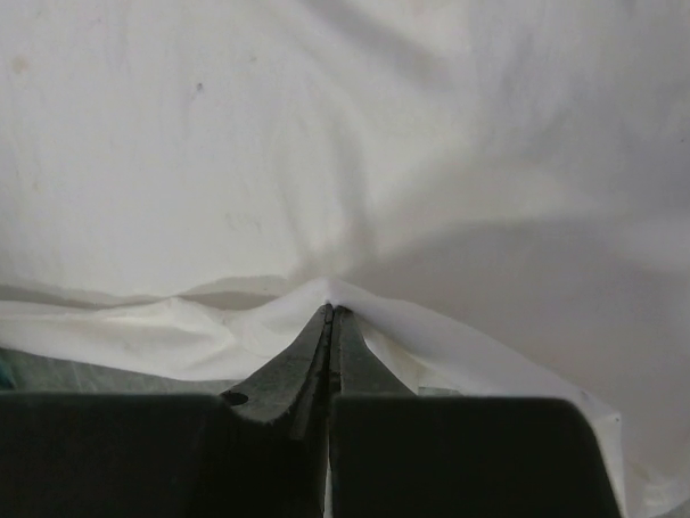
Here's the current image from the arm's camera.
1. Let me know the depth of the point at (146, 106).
276 millimetres
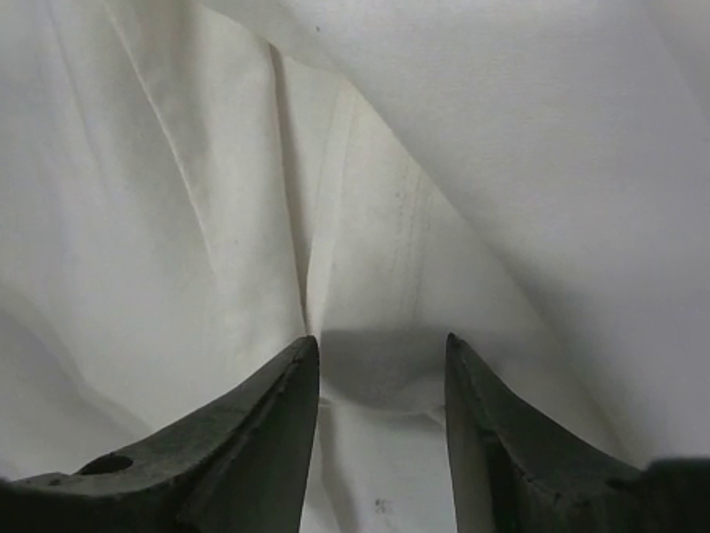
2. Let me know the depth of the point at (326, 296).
148 millimetres
